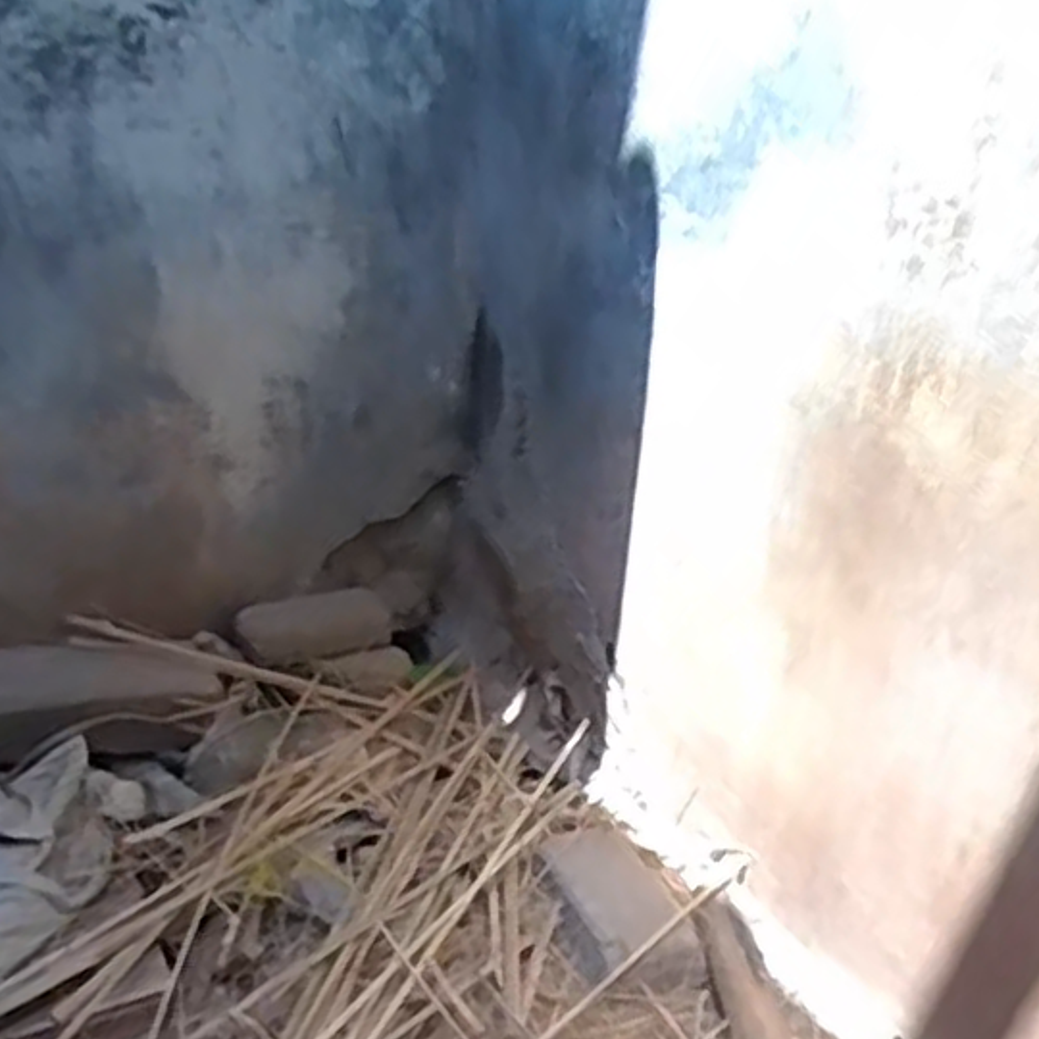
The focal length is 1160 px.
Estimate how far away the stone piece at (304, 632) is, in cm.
165.8
